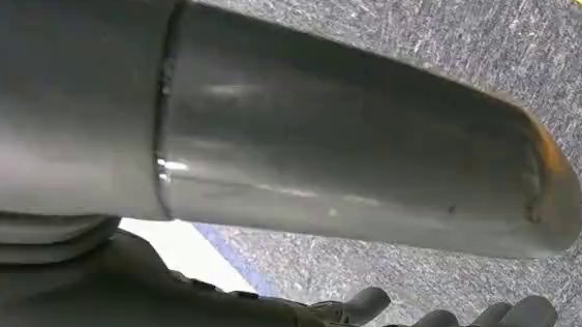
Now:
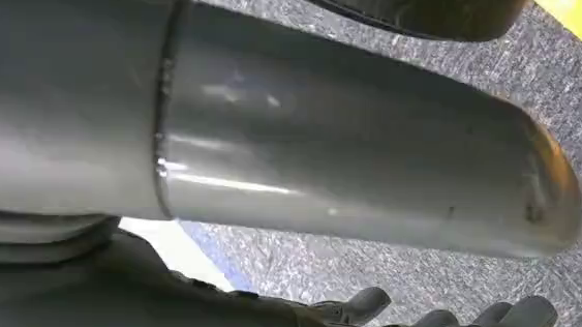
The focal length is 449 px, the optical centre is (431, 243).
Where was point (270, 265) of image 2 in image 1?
[309, 285]
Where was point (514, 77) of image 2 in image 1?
[542, 69]
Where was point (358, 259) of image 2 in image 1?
[395, 272]
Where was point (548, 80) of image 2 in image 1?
[579, 68]
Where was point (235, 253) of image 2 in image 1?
[274, 276]
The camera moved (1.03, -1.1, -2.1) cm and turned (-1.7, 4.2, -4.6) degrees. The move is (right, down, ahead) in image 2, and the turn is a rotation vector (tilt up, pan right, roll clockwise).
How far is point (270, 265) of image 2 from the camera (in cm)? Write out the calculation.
Same point in image 1: (309, 285)
Lens distortion: small
With the camera's turn undone = (309, 285) rotated by (1.7, -4.2, 4.6) degrees = (271, 261)
Disparity in y = 261 - 265 = -4 px, too small to triangulate
Depth ≈ 129.0 cm
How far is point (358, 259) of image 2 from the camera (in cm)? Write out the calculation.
Same point in image 1: (395, 272)
Lens distortion: small
With the camera's turn undone = (395, 272) rotated by (1.7, -4.2, 4.6) degrees = (360, 255)
Disparity in y = 255 - 259 = -4 px, too small to triangulate
Depth ≈ 107.9 cm
